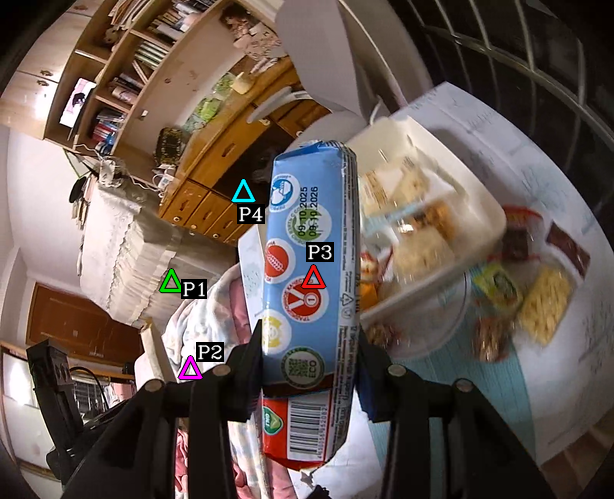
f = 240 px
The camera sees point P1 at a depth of 152 cm.
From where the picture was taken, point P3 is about 9 cm away.
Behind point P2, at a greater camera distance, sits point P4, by 56 cm.
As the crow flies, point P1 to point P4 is 84 cm.
